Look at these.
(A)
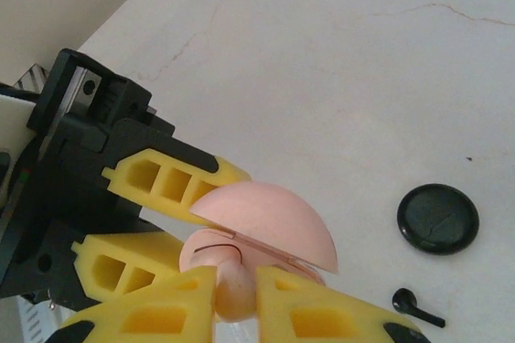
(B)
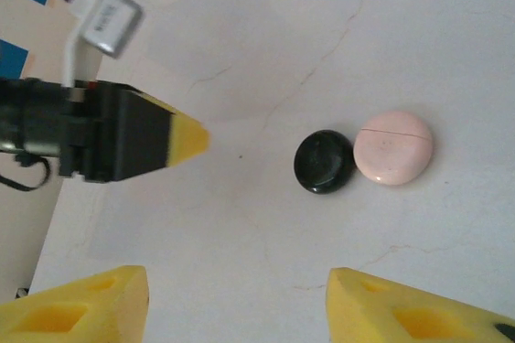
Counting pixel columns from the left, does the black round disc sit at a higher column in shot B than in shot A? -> No
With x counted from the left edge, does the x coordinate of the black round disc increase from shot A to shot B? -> No
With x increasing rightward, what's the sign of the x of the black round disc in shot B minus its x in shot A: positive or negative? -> Negative
